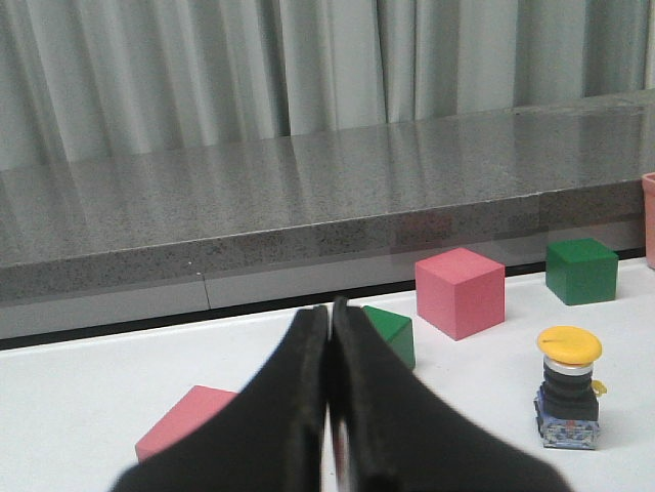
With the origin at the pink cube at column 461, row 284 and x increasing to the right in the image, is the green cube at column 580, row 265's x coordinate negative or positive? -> positive
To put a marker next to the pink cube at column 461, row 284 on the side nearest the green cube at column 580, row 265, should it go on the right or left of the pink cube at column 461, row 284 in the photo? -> right
